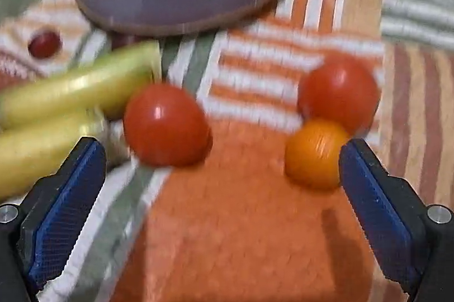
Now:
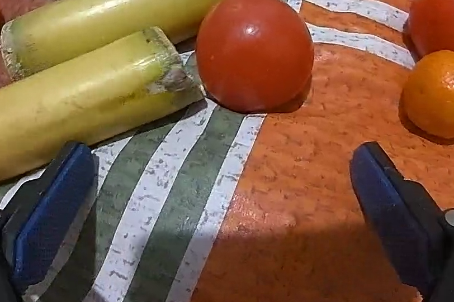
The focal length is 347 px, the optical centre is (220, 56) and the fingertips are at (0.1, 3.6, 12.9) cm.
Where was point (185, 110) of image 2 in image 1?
[117, 164]
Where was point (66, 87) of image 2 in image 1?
[34, 141]
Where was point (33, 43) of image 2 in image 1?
[11, 116]
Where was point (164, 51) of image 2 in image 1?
[100, 123]
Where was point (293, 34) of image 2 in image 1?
[193, 115]
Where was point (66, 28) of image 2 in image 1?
[33, 103]
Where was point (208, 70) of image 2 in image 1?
[132, 138]
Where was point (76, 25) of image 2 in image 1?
[40, 101]
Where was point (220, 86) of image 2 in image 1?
[140, 149]
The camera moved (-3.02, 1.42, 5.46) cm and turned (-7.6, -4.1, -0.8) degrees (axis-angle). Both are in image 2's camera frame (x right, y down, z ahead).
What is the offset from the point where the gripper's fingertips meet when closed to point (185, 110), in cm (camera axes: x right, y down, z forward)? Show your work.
Match in image 1: (117, 164)
Lens distortion: too large to triangulate
Depth by eye: about 12.7 cm
Right of the camera = (x - centre x) * depth / focal length = (185 - 220) * 12.7 / 347 = -1.3 cm
Down from the camera = (y - centre y) * depth / focal length = (110 - 56) * 12.7 / 347 = 2.0 cm
From the fingertips = (right, down, depth) - fingertips = (-1.3, 2.0, 12.7) - (0.1, 3.6, 12.9) = (-1.4, -1.6, -0.2) cm
Between the fingers? maybe
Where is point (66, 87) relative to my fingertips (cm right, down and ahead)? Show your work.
Match in image 1: (34, 141)
Lens distortion: too large to triangulate
Depth by eye: about 11.1 cm
Right of the camera: about -5.3 cm
Down from the camera: about 1.1 cm
From the fingertips = (right, down, depth) - fingertips = (-5.3, 1.1, 11.1) - (0.1, 3.6, 12.9) = (-5.4, -2.5, -1.8) cm
Between the fingers? no
